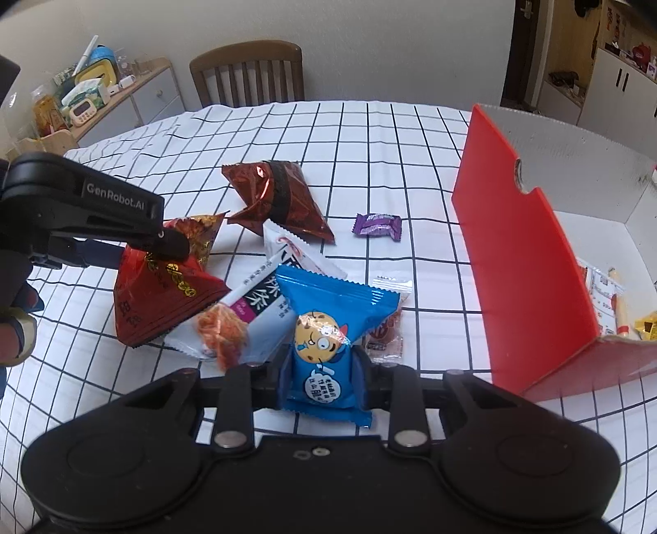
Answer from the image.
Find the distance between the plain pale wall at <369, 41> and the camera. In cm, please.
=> 78.0 centimeters.
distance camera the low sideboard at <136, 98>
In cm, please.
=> 67.7 centimeters.
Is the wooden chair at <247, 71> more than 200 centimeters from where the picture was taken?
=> No.
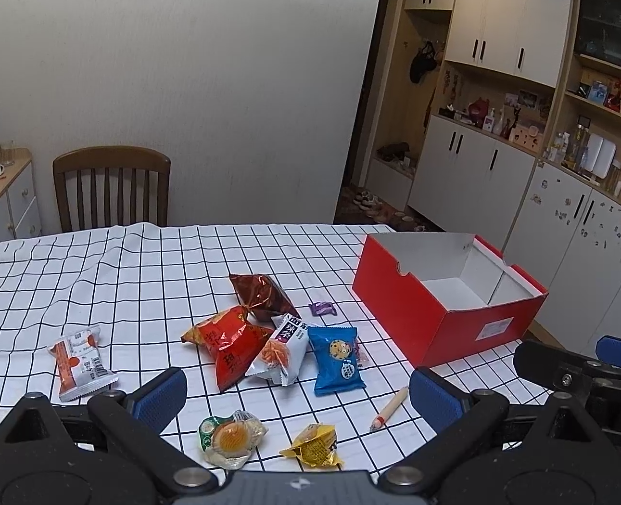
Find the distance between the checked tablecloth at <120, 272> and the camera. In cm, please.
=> 51.9 centimeters.
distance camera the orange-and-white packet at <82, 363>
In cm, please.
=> 32.2 centimeters.
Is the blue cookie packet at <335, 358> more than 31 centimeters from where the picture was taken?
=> Yes.
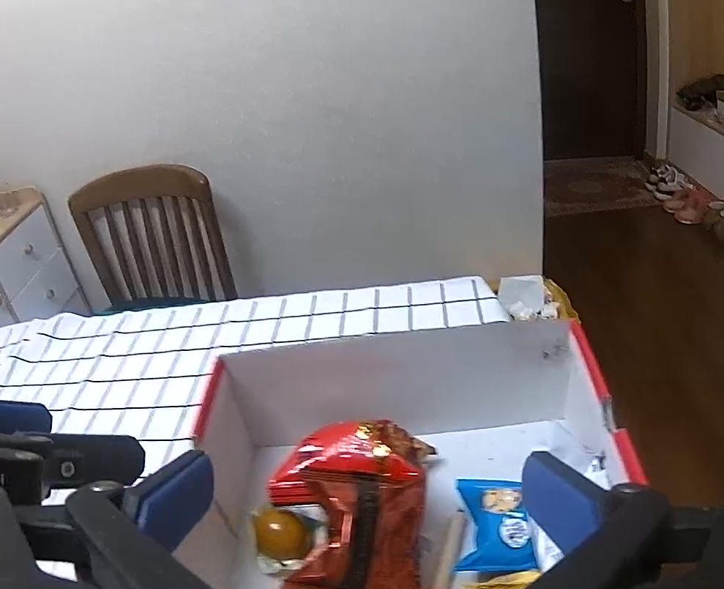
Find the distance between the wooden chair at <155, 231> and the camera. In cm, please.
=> 125.9 centimeters.
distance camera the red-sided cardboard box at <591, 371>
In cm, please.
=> 32.6 centimeters.
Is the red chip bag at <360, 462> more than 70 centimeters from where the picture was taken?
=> No.
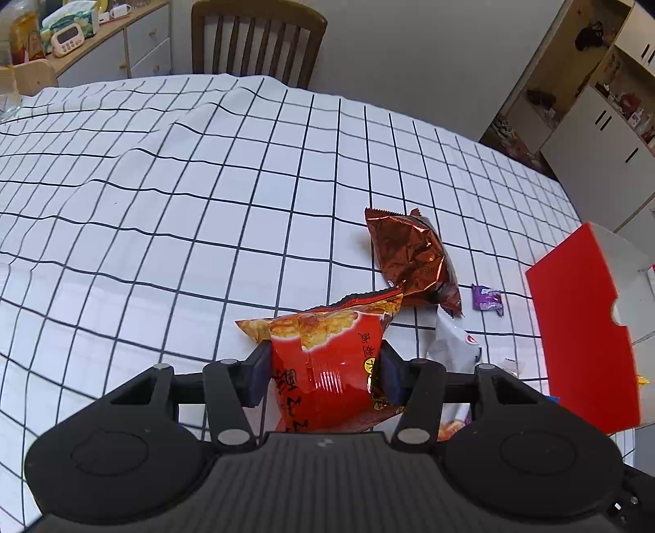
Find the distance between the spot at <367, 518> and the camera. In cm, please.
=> 3.9 centimeters.
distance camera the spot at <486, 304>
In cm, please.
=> 25.5 centimeters.
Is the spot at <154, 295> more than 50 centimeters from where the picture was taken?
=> No.
